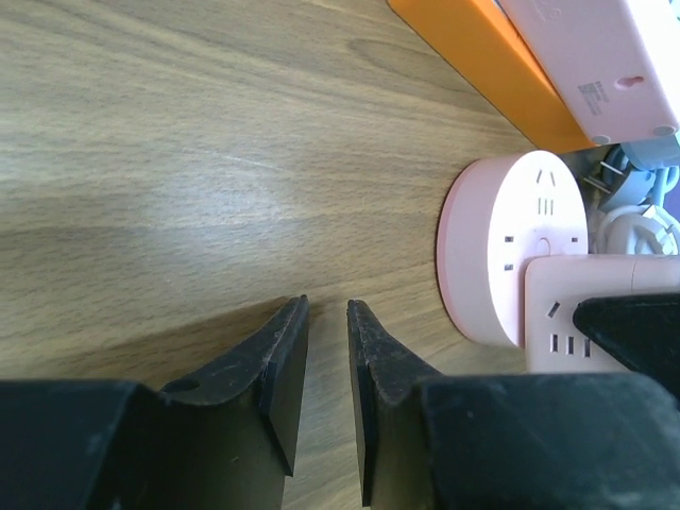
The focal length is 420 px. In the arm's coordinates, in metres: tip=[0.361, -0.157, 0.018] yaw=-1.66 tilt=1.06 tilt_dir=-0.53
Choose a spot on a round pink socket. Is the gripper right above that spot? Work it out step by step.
Round pink socket: at (510, 244)
Spot straight below the gripper: (314, 304)
Error right in the image ≈ 0.084 m
Error up in the image ≈ 0.024 m
Image right, in the arm's axes = (cos(yaw), sin(yaw)) = (cos(-1.66), sin(-1.66)) = (-0.089, -0.996)
Image up, in the arm's axes = (-sin(yaw), cos(yaw)) = (0.996, -0.089)
Move = error right * image right + error up * image up = 0.084 * (-0.089, -0.996) + 0.024 * (0.996, -0.089) = (0.016, -0.086) m
Target = tip + move = (0.361, -0.157) + (0.016, -0.086) = (0.377, -0.243) m
Distance to move = sqrt(0.016^2 + (-0.086)^2) = 0.087 m
Lined up (within 0.02 m)? 0.087 >= 0.02, so no
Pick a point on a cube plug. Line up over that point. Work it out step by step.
Cube plug: at (563, 287)
Spot straight below the gripper: (314, 304)
Error right in the image ≈ 0.093 m
Error up in the image ≈ 0.004 m
Image right, in the arm's axes = (cos(yaw), sin(yaw)) = (cos(-1.66), sin(-1.66)) = (-0.089, -0.996)
Image up, in the arm's axes = (-sin(yaw), cos(yaw)) = (0.996, -0.089)
Move = error right * image right + error up * image up = 0.093 * (-0.089, -0.996) + 0.004 * (0.996, -0.089) = (-0.004, -0.093) m
Target = tip + move = (0.361, -0.157) + (-0.004, -0.093) = (0.357, -0.250) m
Distance to move = sqrt((-0.004)^2 + (-0.093)^2) = 0.093 m
Lined up to begin with (within 0.02 m)? 0.093 >= 0.02, so no
